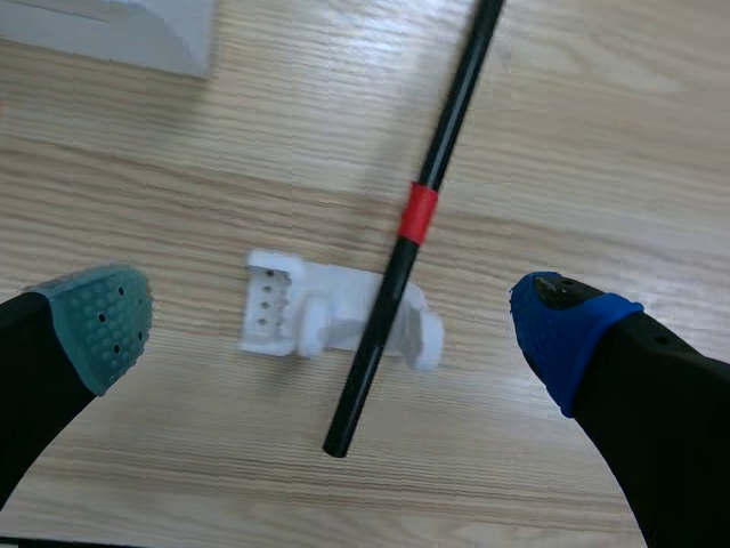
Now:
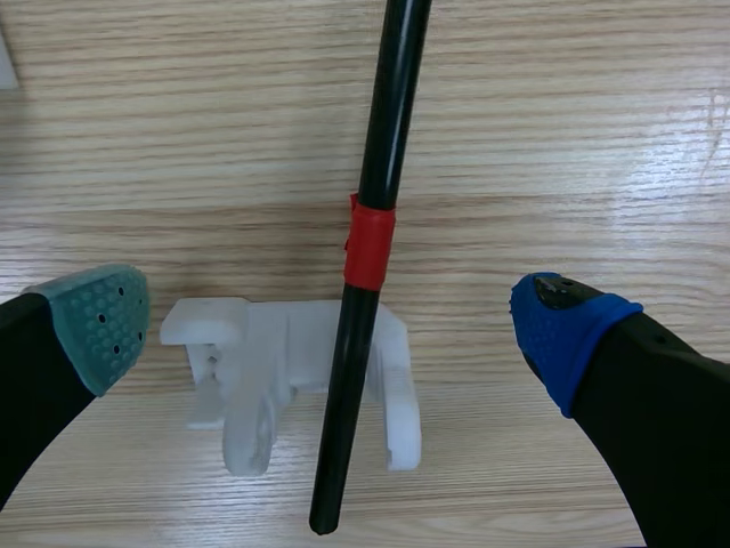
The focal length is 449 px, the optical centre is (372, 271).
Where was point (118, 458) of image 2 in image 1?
[140, 397]
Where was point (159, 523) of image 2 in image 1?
[147, 483]
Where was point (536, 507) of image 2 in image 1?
[501, 517]
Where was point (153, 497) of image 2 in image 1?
[155, 449]
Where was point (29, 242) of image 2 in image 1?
[158, 184]
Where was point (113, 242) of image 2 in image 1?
[221, 196]
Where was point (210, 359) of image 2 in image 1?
[264, 305]
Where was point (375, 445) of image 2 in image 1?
[373, 421]
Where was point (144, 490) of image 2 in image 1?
[149, 439]
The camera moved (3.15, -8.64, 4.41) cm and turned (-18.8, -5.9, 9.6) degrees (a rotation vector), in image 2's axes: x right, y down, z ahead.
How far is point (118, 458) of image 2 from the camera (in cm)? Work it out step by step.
In image 1: (140, 397)
Lens distortion: small
Without the rotation = (140, 397) rotated by (18.8, 5.9, -9.6) degrees = (215, 275)
Shift in y = 275 − 458 = -183 px
Pixels from centre = 275 − 271 = 4 px
Depth = (focal length × move down − pixels from centre × move ahead) ÷ shift = (449 × (-8.64) − 4 × 4.41) ÷ (-183) = (-3879.36 − 17.64) ÷ (-183) = -3897 ÷ (-183) = 21.3 cm
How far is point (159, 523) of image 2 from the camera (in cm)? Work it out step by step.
In image 1: (147, 483)
Lens distortion: small
Without the rotation = (147, 483) rotated by (18.8, 5.9, -9.6) degrees = (242, 343)
Shift in y = 343 − 523 = -180 px
Pixels from centre = 343 − 271 = 72 px
Depth = (focal length × move down − pixels from centre × move ahead) ÷ shift = (449 × (-8.64) − 72 × 4.41) ÷ (-180) = (-3879.36 − 317.52) ÷ (-180) = -4196.88 ÷ (-180) = 23.3 cm
